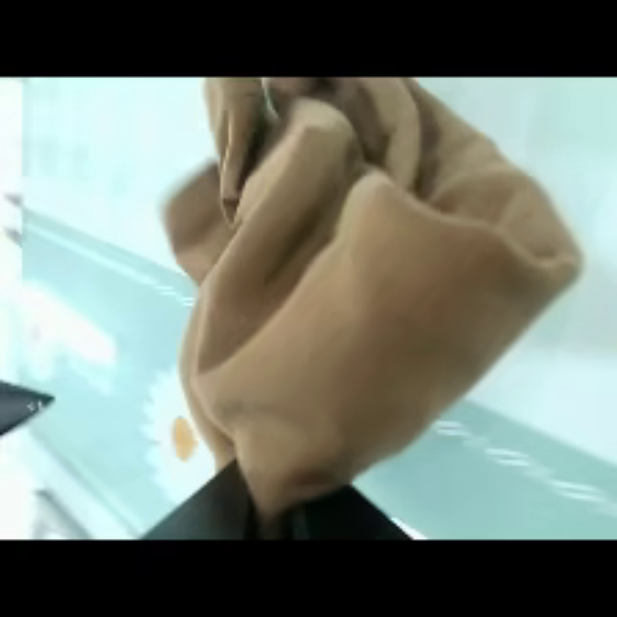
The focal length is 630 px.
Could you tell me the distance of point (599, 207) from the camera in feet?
0.876

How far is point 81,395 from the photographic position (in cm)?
68.4

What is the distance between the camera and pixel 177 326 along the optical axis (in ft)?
1.736

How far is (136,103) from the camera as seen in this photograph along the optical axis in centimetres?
53.7

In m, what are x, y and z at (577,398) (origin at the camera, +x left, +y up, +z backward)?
(-0.141, -0.025, -0.289)

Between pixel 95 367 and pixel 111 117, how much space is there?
0.247m

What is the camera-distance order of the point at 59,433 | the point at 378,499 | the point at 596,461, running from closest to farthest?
the point at 596,461
the point at 378,499
the point at 59,433

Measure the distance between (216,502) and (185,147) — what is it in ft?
1.287

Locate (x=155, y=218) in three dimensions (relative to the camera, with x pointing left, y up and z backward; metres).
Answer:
(0.095, 0.105, -0.535)

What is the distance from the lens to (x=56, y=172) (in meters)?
0.674

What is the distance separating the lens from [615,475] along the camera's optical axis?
28.3 cm

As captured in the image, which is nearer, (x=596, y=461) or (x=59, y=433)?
(x=596, y=461)

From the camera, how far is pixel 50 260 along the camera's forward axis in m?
0.709

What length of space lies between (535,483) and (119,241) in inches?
16.50

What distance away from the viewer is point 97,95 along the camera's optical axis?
586 mm

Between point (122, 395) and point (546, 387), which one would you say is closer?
point (546, 387)

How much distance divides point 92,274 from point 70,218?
0.236 ft

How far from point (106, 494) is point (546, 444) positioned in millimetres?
485

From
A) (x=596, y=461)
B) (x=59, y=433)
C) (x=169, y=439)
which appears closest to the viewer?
(x=596, y=461)

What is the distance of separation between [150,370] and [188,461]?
0.091m

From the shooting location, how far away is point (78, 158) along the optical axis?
631 millimetres

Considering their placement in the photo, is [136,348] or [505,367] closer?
[505,367]

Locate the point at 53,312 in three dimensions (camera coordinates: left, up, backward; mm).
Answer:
(244, 34, -718)
